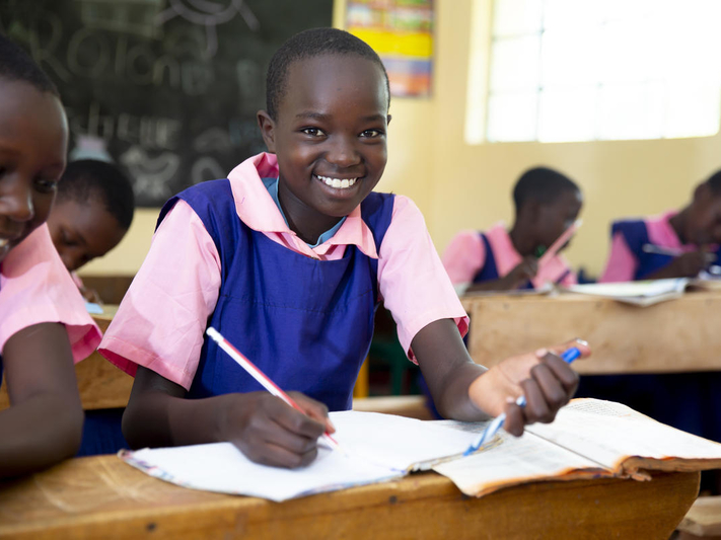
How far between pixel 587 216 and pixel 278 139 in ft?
11.3

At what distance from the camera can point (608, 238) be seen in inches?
169

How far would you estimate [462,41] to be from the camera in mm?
5010

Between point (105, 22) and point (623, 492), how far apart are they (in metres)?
4.15

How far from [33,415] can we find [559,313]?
65.1 inches

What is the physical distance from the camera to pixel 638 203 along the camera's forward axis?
419 centimetres

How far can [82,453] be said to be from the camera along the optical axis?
1.60 metres

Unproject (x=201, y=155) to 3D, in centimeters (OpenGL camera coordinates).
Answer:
(-96, 69, -462)

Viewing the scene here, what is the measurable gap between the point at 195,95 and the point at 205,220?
359cm

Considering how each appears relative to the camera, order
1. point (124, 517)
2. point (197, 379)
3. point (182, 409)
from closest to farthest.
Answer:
1. point (124, 517)
2. point (182, 409)
3. point (197, 379)

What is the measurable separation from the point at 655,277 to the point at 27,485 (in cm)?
287

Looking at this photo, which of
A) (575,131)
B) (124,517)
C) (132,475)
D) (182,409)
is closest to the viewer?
(124,517)

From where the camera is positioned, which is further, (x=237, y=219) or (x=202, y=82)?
(x=202, y=82)

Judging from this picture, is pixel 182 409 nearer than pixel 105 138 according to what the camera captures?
Yes

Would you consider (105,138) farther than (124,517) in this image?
Yes

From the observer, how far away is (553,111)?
4.65 m

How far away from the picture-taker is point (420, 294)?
4.09 ft

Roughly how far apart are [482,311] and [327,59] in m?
1.10

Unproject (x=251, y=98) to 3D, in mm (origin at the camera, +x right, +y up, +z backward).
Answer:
(-663, 1047, -4697)

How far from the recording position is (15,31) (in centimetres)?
410

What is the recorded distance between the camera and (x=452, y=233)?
5233mm

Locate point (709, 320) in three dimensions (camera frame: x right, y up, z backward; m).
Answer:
(1.06, -0.15, -2.33)

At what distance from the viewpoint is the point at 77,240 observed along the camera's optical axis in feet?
6.39
